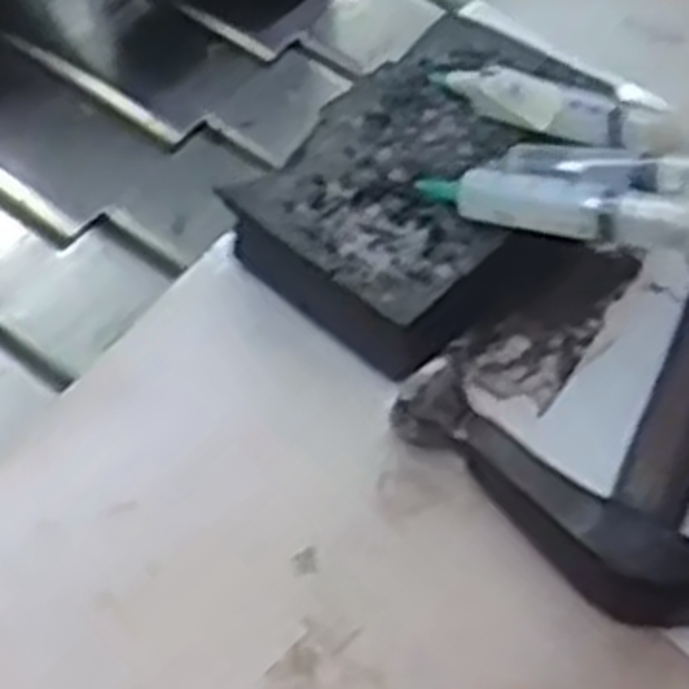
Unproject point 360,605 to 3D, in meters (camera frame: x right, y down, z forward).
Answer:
(0.005, 0.076, 0.412)

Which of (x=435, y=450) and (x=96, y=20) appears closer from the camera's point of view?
(x=435, y=450)

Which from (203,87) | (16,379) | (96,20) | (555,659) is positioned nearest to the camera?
(555,659)

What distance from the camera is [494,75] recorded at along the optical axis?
1.540ft

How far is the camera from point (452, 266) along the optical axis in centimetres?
44.2

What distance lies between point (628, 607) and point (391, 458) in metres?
0.085

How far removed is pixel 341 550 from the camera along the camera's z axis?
1.382ft

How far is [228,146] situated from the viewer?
1.893 feet

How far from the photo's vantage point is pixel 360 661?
15.91 inches

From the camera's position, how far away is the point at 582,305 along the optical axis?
1.564ft

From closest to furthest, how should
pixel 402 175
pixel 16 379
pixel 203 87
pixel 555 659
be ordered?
pixel 555 659 < pixel 402 175 < pixel 16 379 < pixel 203 87

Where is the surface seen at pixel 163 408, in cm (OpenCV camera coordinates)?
(-5.7, 2.0, 43.8)

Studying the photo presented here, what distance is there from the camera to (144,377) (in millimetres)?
443

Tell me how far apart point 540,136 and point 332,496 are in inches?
5.47

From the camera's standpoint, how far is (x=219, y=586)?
413 mm

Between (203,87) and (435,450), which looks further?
(203,87)

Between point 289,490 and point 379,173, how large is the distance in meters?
0.110

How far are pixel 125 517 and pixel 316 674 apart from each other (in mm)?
74

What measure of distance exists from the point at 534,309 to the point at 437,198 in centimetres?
5.5

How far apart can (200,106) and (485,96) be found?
16.0cm

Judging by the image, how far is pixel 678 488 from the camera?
0.415 m

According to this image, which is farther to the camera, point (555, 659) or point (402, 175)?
point (402, 175)

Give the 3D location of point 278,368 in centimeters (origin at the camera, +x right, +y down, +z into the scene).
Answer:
(-2.2, 0.8, 45.5)
